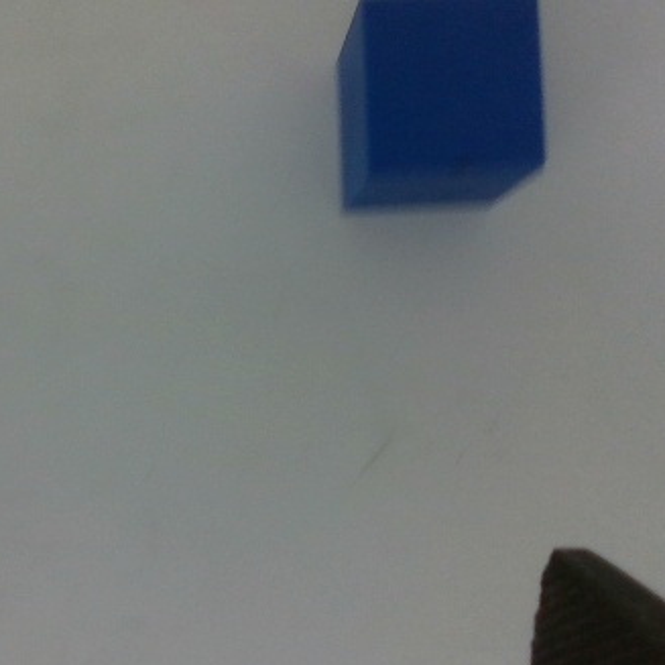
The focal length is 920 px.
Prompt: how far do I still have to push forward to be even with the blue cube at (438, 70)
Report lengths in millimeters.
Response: Estimated 172mm.

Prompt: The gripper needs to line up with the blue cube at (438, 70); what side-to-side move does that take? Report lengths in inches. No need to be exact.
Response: It's 2in right.

